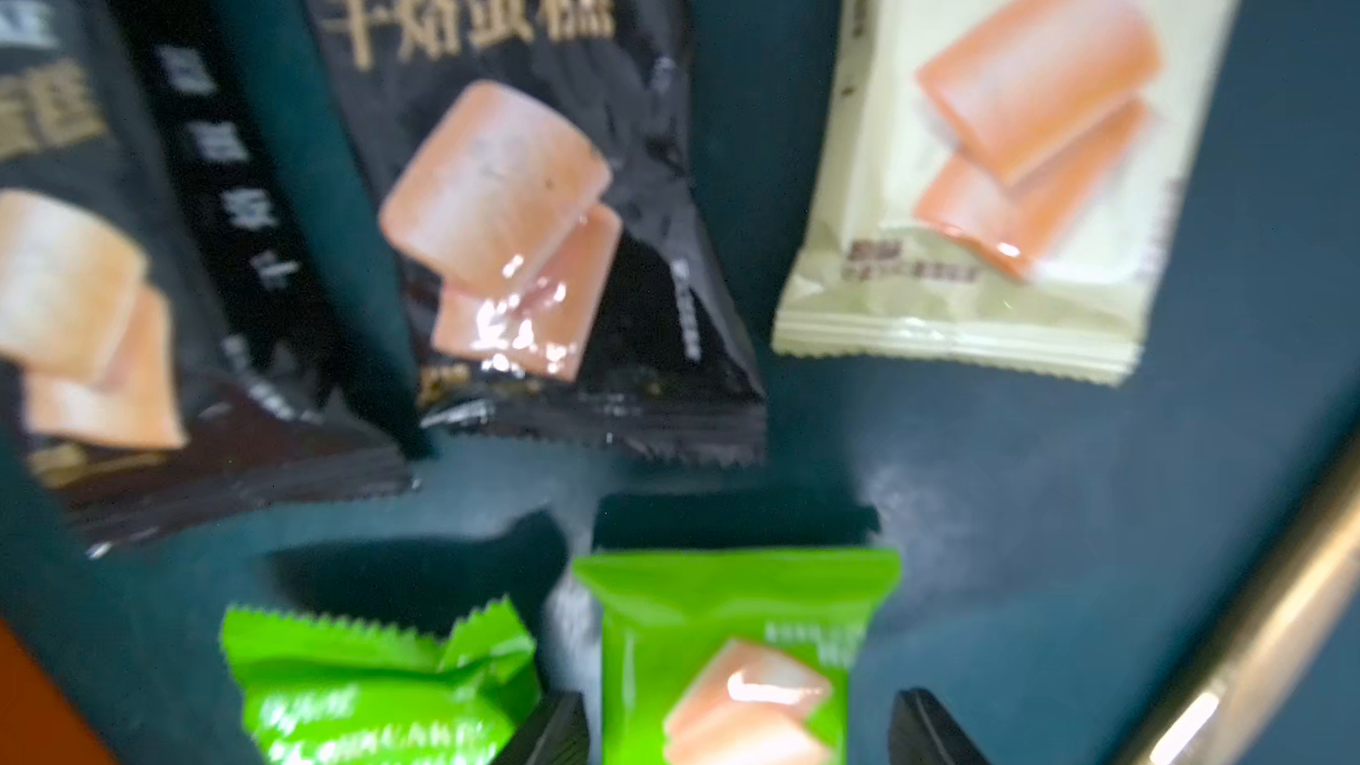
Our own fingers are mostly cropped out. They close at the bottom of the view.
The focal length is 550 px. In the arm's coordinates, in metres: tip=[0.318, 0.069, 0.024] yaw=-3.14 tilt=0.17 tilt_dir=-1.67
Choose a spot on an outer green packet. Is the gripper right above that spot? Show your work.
Outer green packet: at (731, 728)
Spot straight below the gripper: (746, 738)
Offset right in the image ≈ -0.002 m
Offset up in the image ≈ 0.002 m
Image right, in the arm's axes = (cos(yaw), sin(yaw)) = (cos(-3.14), sin(-3.14)) = (-1.000, -0.002)
Image up, in the arm's axes = (-sin(yaw), cos(yaw)) = (0.002, -1.000)
Move = offset right × image right + offset up × image up = -0.002 × (-1.000, -0.002) + 0.002 × (0.002, -1.000) = (0.002, -0.002) m
Target = tip + move = (0.318, 0.069) + (0.002, -0.002) = (0.320, 0.067) m
Distance to move = √(0.002² + (-0.002)²) = 0.003 m
Lined up (within 0.02 m)? 0.003 < 0.02, so yes
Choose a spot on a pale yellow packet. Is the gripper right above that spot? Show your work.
Pale yellow packet: at (1021, 155)
Spot straight below the gripper: (746, 738)
Offset right in the image ≈ 0.032 m
Offset up in the image ≈ 0.086 m
Image right, in the arm's axes = (cos(yaw), sin(yaw)) = (cos(-3.14), sin(-3.14)) = (-1.000, -0.002)
Image up, in the arm's axes = (-sin(yaw), cos(yaw)) = (0.002, -1.000)
Move = offset right × image right + offset up × image up = 0.032 × (-1.000, -0.002) + 0.086 × (0.002, -1.000) = (-0.032, -0.086) m
Target = tip + move = (0.318, 0.069) + (-0.032, -0.086) = (0.286, -0.017) m
Distance to move = √((-0.032)² + (-0.086)²) = 0.092 m
Lined up (within 0.02 m)? 0.092 ≥ 0.02, so no
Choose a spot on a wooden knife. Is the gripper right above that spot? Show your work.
Wooden knife: at (1284, 617)
Spot straight below the gripper: (746, 738)
Offset right in the image ≈ 0.101 m
Offset up in the image ≈ 0.014 m
Image right, in the arm's axes = (cos(yaw), sin(yaw)) = (cos(-3.14), sin(-3.14)) = (-1.000, -0.002)
Image up, in the arm's axes = (-sin(yaw), cos(yaw)) = (0.002, -1.000)
Move = offset right × image right + offset up × image up = 0.101 × (-1.000, -0.002) + 0.014 × (0.002, -1.000) = (-0.101, -0.014) m
Target = tip + move = (0.318, 0.069) + (-0.101, -0.014) = (0.217, 0.055) m
Distance to move = √((-0.101)² + (-0.014)²) = 0.102 m
Lined up (within 0.02 m)? 0.102 ≥ 0.02, so no
